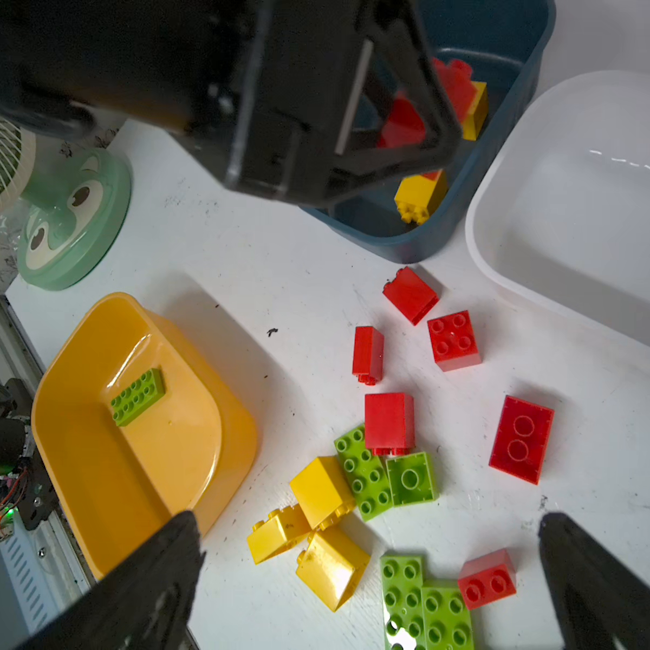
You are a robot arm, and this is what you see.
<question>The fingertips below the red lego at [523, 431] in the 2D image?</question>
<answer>yes</answer>
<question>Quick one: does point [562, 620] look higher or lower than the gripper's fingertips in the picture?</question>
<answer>lower</answer>
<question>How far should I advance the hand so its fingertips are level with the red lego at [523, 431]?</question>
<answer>134 millimeters</answer>
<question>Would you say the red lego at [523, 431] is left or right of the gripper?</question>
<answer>right</answer>
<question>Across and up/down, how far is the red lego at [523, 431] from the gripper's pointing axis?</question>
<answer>112 millimeters to the right, 88 millimeters down</answer>
